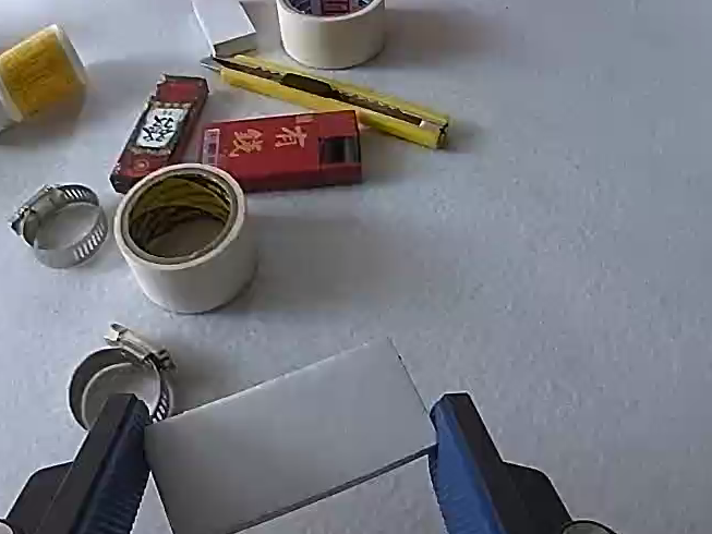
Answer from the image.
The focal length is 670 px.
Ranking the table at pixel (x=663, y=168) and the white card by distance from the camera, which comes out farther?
The table
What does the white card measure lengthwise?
Roughly 50 mm
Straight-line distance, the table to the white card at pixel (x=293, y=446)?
Roughly 231 mm
